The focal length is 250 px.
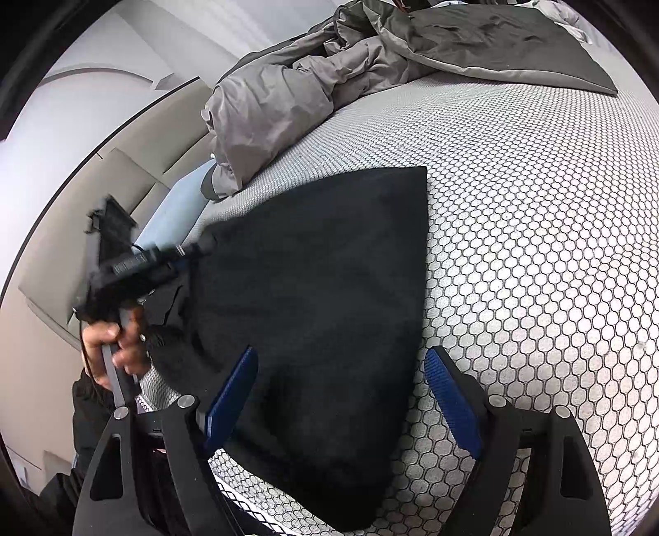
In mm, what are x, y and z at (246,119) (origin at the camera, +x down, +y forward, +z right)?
(-400, 486, -220)

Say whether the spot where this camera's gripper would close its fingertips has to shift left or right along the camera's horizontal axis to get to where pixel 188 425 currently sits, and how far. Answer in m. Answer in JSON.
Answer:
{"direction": "left", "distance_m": 0.047}

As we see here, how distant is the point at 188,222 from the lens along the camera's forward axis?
0.78 metres

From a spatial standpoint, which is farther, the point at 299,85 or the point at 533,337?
the point at 299,85

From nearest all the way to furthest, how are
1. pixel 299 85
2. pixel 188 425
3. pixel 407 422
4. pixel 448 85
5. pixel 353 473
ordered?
pixel 188 425 < pixel 353 473 < pixel 407 422 < pixel 448 85 < pixel 299 85

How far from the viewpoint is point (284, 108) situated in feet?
1.70

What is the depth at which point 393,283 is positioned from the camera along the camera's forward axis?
14.6 cm

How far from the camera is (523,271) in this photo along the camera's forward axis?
0.13 metres

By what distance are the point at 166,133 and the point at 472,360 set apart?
1.77 m

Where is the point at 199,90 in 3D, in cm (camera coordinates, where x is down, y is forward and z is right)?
(-147.9, 127.0, -104.8)

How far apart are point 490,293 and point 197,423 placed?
0.527 feet

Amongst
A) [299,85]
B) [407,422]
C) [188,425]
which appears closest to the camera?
[188,425]

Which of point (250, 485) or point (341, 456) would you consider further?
point (250, 485)

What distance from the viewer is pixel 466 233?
168mm

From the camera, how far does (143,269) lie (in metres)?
0.22

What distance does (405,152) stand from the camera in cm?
29.3

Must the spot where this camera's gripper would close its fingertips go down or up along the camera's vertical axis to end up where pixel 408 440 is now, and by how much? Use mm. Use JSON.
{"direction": "down", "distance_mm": 50}

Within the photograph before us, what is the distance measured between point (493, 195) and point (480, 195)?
1.2 centimetres

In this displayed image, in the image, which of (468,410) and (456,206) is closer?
(468,410)

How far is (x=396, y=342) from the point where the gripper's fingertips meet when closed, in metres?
0.03

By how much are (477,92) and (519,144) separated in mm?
232

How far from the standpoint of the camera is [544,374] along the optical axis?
0.304ft

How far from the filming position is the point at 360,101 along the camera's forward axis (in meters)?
0.60

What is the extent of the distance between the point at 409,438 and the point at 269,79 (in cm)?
75.0

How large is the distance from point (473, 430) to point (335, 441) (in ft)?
0.22

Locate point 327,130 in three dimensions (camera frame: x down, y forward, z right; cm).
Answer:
(-40.2, 56.9, -2.7)

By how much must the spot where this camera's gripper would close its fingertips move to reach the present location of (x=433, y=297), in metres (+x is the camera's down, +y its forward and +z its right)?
(-0.029, 0.030, 0.062)
